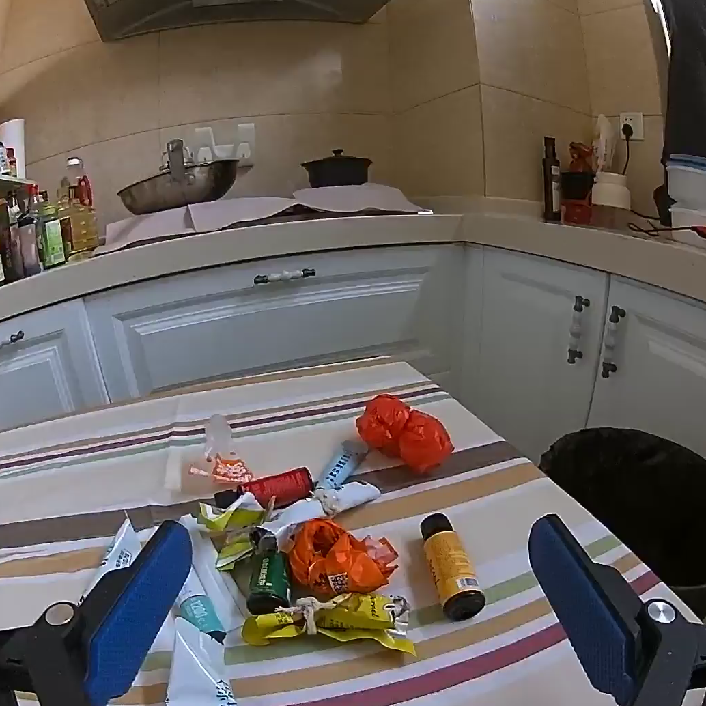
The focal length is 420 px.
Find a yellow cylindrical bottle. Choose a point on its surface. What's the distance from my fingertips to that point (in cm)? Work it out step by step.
Where the fingertips would meet: pixel (358, 517), depth ≈ 13.1 cm
Yellow cylindrical bottle: pixel (450, 567), depth ≈ 21.4 cm
Forward = object depth − fingertip depth = 21.4 − 13.1 = 8.3 cm
Right of the fingertips ≈ 5.0 cm
Down from the fingertips ≈ 5.2 cm
Straight-line distance = √(forward² + right² + down²) = √(8.3² + 5.0² + 5.2²) = 11.0 cm
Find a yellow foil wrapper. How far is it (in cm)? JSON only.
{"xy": [333, 623], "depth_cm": 19.6}
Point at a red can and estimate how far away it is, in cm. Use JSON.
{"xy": [280, 485], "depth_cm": 28.9}
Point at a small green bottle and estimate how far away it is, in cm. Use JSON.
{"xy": [268, 573], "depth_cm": 21.4}
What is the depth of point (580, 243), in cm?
56.3
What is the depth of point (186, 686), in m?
0.144
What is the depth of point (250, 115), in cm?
104.5
